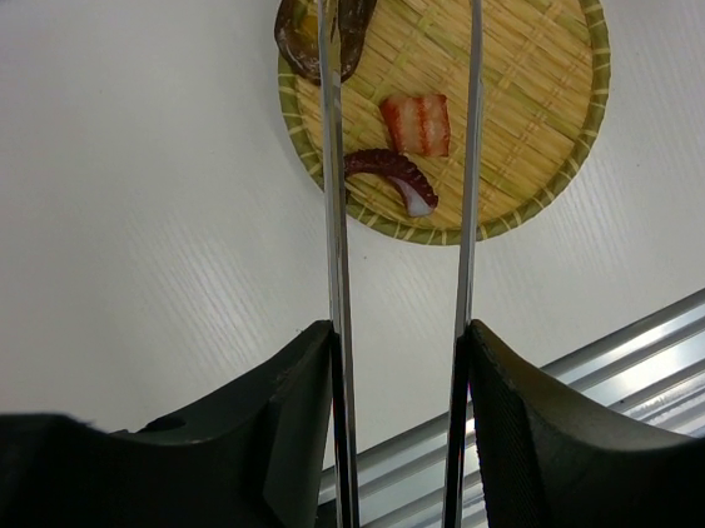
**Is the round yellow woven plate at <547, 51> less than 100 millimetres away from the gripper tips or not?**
no

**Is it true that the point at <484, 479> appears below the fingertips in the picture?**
yes

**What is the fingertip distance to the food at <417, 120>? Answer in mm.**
153 millimetres

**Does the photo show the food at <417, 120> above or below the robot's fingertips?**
above

